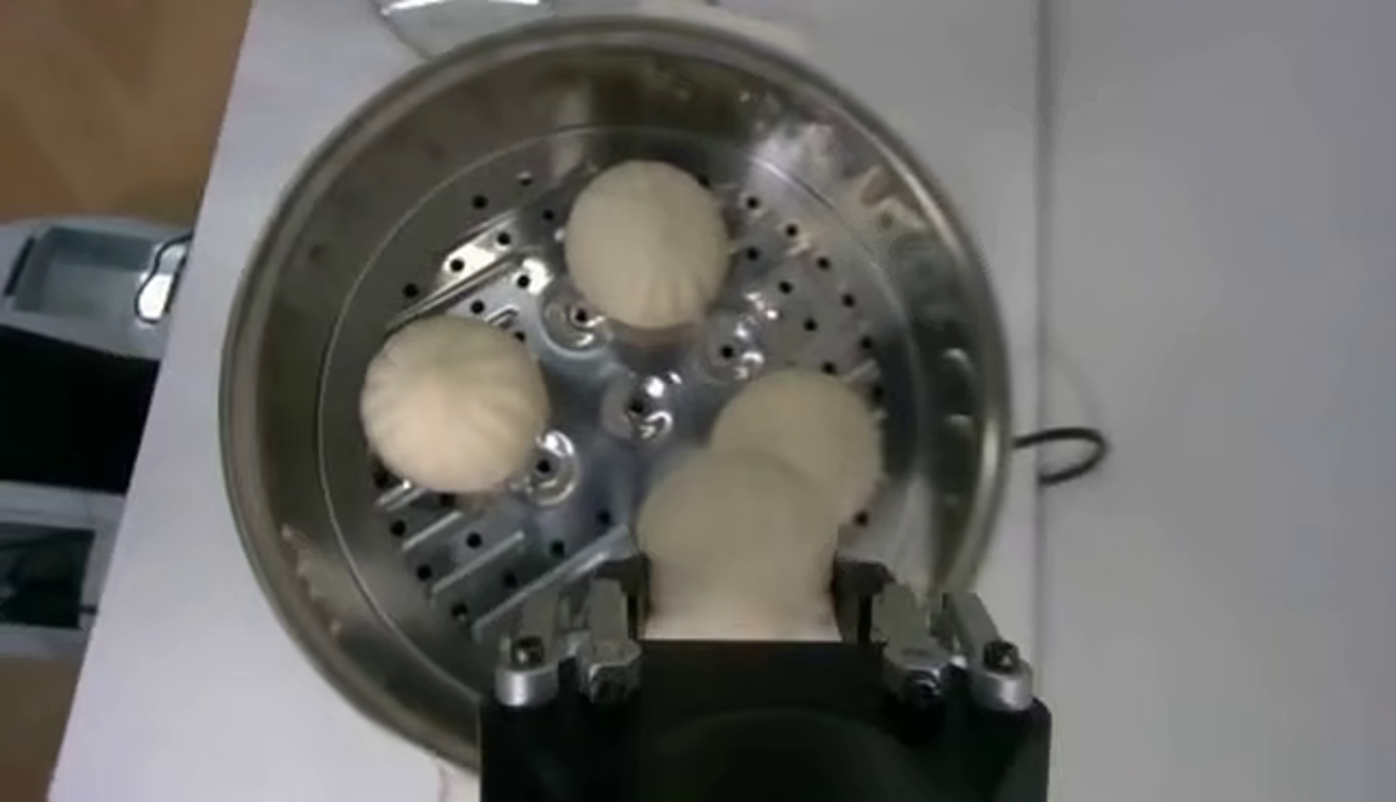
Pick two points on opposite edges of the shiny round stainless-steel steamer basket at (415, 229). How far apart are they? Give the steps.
Physical size ≈ 29.4 cm
Edges: (230, 492), (959, 226)
Apparent size = √((959 − 230)² + (492 − 226)²) = 776 px
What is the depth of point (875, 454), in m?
0.322
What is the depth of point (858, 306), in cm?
35.6
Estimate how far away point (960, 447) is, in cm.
30.8
